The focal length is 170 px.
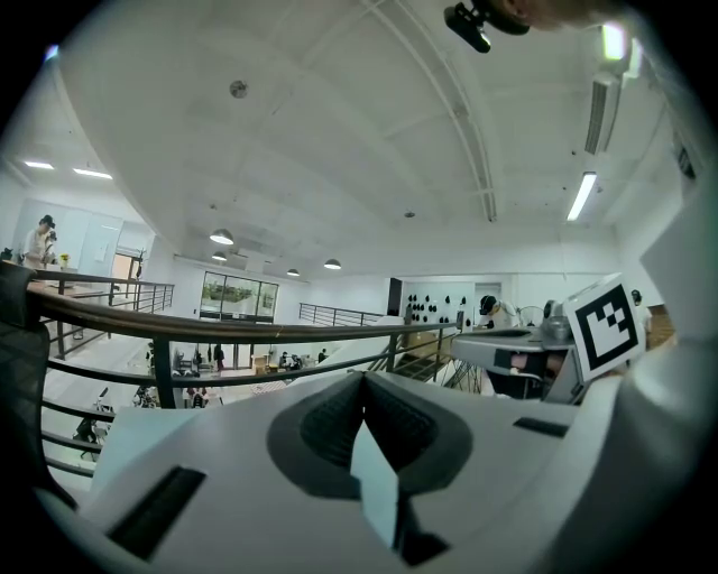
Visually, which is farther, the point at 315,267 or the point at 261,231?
the point at 315,267

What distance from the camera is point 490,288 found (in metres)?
4.506

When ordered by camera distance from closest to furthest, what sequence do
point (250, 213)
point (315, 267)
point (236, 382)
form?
point (236, 382) → point (250, 213) → point (315, 267)

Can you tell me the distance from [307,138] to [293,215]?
2493 millimetres

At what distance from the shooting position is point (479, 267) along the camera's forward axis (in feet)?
10.636

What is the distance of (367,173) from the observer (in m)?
2.806

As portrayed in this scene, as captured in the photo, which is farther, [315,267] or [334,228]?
[315,267]

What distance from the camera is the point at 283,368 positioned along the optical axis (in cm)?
710.0

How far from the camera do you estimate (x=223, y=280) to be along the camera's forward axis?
19.865 feet

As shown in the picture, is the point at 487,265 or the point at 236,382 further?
the point at 487,265

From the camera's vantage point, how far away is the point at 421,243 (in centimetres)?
429.5

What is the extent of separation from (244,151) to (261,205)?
1.743 metres

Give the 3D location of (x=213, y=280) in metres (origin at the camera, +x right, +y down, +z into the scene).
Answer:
(-5.955, -0.321, 5.739)

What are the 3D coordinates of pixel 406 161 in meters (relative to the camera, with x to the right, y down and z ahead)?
(0.808, -2.116, 2.378)

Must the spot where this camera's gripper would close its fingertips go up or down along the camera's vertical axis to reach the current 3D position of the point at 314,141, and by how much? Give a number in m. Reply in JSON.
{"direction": "up", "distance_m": 2.424}

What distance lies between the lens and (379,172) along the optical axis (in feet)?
8.977

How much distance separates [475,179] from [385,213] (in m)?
2.196

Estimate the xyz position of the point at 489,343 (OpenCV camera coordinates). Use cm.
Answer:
(13.7, 5.8, 14.6)

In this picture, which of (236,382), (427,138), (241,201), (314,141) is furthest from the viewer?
(241,201)

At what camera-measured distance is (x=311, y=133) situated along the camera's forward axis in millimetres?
2023

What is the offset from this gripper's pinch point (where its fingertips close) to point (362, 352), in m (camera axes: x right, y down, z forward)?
(0.082, 1.167, 2.986)

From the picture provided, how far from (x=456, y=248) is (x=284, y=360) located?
8195 mm

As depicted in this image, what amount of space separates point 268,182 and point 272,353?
24.303 ft

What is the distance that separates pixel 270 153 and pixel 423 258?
409.7 centimetres

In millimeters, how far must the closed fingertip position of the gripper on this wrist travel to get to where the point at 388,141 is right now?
3006

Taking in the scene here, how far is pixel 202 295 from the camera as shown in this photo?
5.468 m

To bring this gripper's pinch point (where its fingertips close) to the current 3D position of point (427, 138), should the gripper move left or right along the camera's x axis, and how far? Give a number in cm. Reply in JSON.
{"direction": "right", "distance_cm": 99.3}
